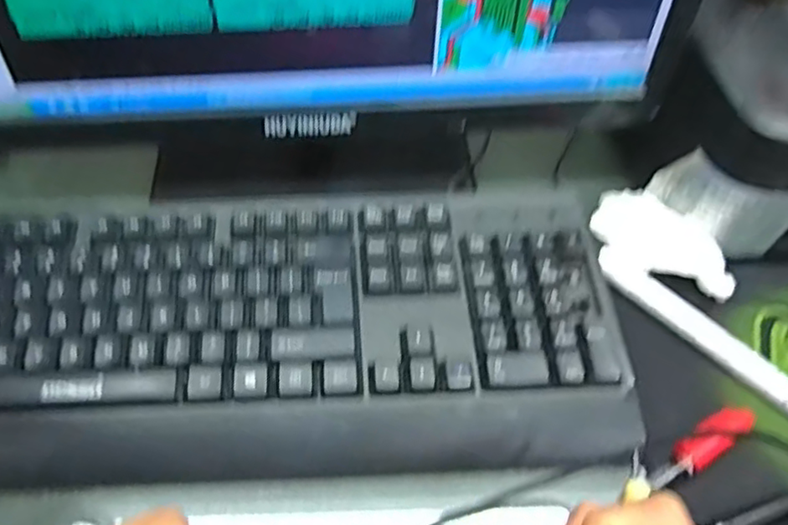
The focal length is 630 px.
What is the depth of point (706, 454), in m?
0.32
